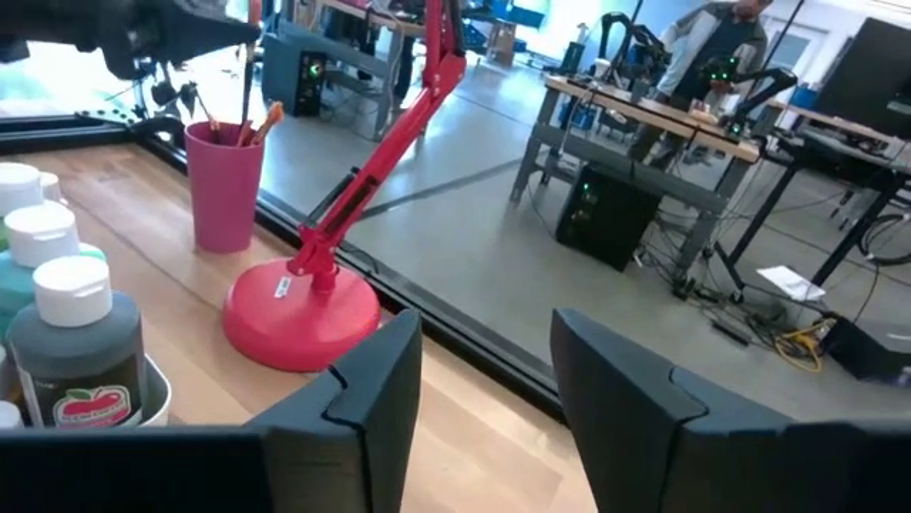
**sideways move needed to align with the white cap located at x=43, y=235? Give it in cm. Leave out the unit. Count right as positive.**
-21.3

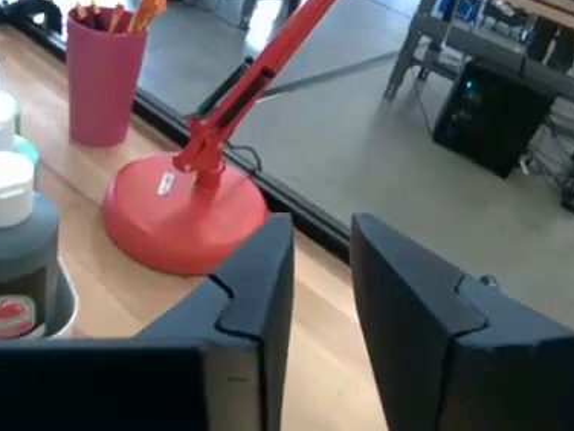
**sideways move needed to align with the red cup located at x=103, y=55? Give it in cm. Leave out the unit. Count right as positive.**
-18.3

